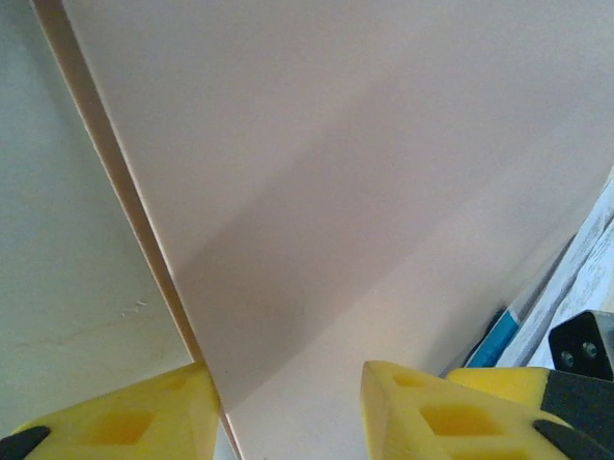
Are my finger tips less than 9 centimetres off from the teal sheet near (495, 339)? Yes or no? no
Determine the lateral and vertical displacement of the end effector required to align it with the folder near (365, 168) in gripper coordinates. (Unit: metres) right: 0.022; up: 0.036
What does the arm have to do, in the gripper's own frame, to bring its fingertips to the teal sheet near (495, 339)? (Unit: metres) right: 0.136; down: 0.107; forward: 0.138
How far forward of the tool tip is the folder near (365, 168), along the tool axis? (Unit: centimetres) 4.6
